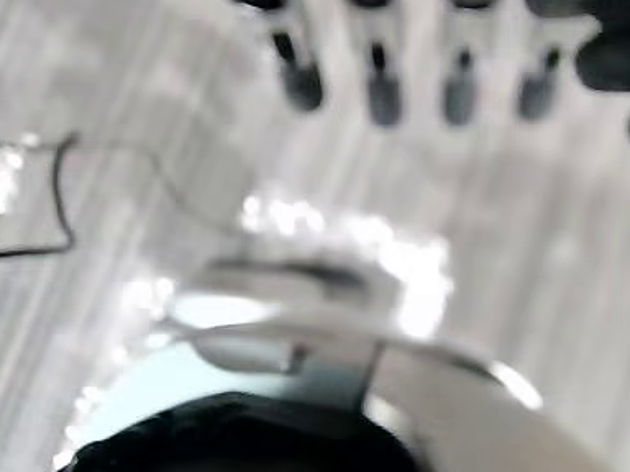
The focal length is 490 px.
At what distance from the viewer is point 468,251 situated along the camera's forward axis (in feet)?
2.02

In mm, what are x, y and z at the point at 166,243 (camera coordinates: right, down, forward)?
(-175, 8, 640)

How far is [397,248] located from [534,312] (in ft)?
0.67

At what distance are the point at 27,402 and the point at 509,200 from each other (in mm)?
636

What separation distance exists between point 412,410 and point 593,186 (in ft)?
1.91

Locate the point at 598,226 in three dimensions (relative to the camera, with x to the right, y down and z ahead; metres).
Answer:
(0.383, -0.012, 0.618)

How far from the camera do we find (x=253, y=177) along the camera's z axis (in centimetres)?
62.9

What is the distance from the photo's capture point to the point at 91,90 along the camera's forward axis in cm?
64.0

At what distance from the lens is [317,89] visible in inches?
6.30

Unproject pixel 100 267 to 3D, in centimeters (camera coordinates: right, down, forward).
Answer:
(-24.9, 3.7, 64.5)

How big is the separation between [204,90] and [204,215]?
0.15 metres

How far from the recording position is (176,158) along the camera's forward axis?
63.5cm

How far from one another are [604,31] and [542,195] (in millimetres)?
610

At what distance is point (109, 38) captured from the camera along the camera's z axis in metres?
0.64

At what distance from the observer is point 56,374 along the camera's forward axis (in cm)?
65.7

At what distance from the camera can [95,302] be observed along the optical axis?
64.7 centimetres

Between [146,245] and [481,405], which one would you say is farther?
[146,245]

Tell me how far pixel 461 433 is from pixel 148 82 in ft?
1.96

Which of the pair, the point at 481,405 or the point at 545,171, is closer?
the point at 481,405

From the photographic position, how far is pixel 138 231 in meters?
0.64
